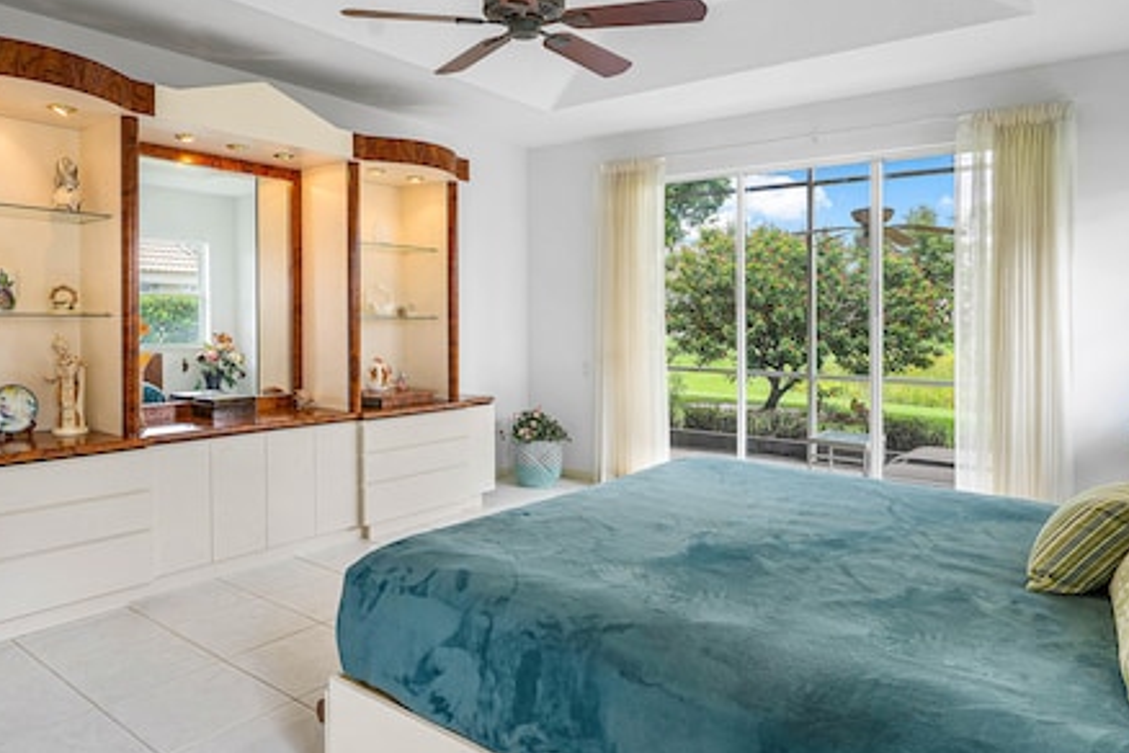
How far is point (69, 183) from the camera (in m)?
3.879
